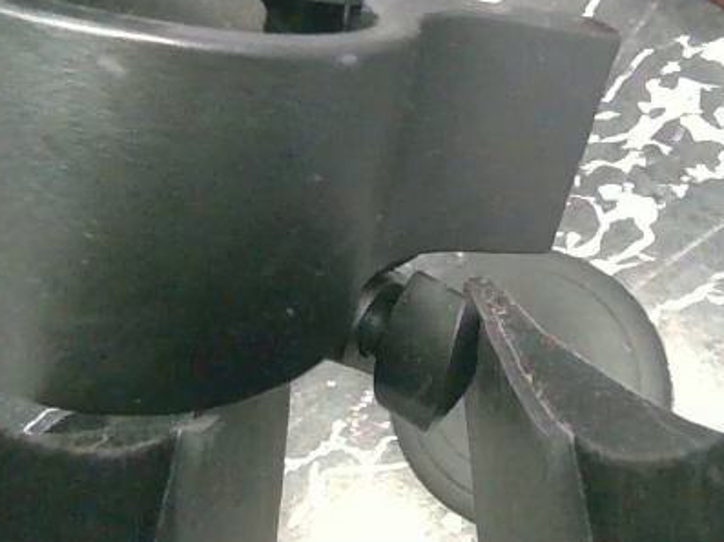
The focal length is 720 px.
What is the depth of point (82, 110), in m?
0.06
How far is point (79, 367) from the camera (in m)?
0.07
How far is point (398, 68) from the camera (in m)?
0.08
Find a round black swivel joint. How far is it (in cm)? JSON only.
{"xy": [418, 325], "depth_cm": 11.2}
